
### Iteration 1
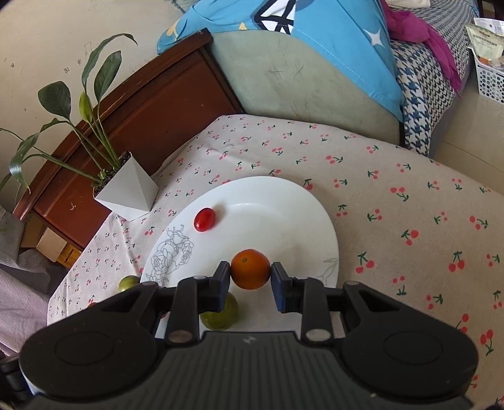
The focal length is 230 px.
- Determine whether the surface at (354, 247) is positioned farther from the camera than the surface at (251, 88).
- No.

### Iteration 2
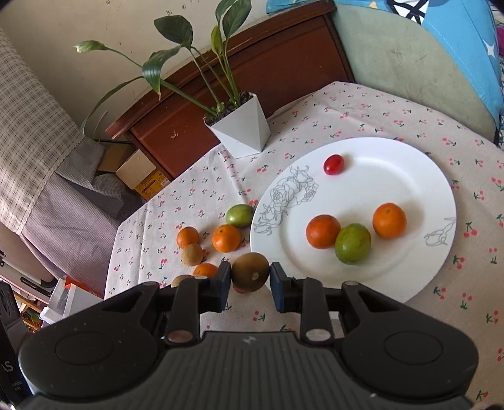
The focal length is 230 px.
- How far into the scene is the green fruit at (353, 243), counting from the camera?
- Estimated at 16.4 cm.
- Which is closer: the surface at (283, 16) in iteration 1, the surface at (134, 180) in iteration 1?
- The surface at (283, 16) in iteration 1, it seems.
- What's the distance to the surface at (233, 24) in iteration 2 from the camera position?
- Roughly 28.0 cm.

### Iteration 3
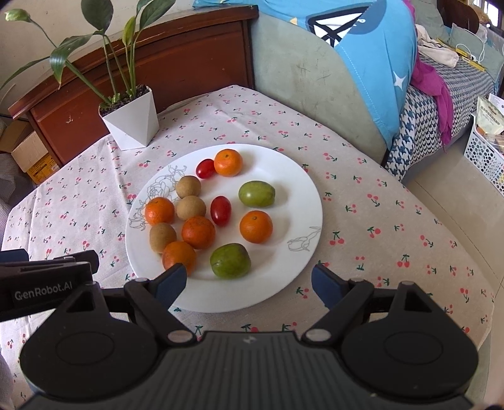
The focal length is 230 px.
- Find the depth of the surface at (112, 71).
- Looks like 29.6 cm.
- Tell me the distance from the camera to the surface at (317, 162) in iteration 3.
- I'd say 27.5 cm.
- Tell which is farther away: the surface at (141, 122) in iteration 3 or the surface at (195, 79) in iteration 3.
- The surface at (195, 79) in iteration 3.
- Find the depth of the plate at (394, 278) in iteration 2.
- Maybe 14.7 cm.
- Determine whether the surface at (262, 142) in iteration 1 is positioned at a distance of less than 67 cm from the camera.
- Yes.
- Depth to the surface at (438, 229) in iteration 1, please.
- Roughly 13.7 cm.
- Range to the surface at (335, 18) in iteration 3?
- That's 22.2 cm.
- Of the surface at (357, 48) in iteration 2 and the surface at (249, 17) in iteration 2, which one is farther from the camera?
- The surface at (249, 17) in iteration 2, by depth.
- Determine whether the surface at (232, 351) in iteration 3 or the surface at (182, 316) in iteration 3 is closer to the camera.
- I'd say the surface at (232, 351) in iteration 3.
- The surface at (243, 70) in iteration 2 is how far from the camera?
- It's 36.5 cm away.
